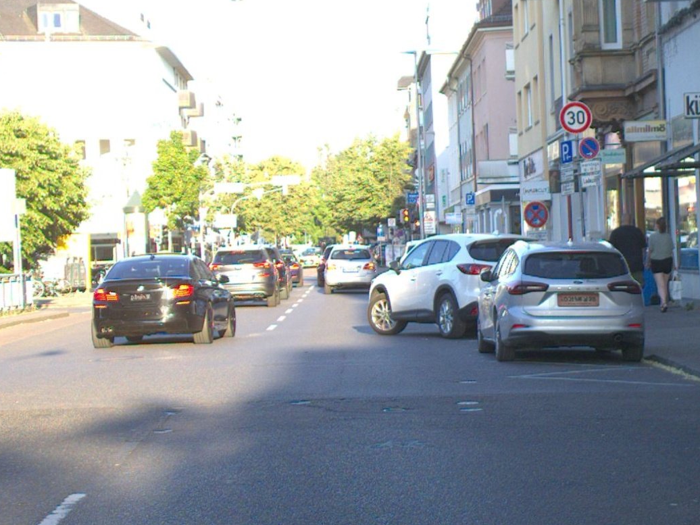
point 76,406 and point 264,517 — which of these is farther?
point 76,406

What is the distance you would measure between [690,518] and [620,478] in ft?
5.94

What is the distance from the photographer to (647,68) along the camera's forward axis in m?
49.1

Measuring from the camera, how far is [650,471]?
1475 cm

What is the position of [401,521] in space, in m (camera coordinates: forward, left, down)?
(12.43, -0.28, 1.38)

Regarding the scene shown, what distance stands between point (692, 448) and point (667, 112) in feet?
104

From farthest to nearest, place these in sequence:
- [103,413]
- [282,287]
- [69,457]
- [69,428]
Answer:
[282,287], [103,413], [69,428], [69,457]

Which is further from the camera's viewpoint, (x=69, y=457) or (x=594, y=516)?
(x=69, y=457)

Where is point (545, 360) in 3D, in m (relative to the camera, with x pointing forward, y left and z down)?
(28.67, -2.42, 1.20)

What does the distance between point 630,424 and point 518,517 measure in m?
5.96

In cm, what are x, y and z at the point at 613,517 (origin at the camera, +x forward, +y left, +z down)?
(1258, -144, 138)

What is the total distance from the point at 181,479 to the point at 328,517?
91.1 inches

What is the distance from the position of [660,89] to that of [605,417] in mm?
28550

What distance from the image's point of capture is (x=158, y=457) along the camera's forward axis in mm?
16310

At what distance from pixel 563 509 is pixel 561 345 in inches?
590

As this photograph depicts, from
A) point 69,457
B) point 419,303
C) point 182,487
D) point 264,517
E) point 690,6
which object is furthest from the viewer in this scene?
point 690,6

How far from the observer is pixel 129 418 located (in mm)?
20070

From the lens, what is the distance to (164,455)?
53.6ft

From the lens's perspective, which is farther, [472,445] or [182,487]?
[472,445]

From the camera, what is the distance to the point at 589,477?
14.4 meters

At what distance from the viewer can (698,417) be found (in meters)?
18.9

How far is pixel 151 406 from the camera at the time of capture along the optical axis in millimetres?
21714

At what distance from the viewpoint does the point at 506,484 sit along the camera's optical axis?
14.3 metres
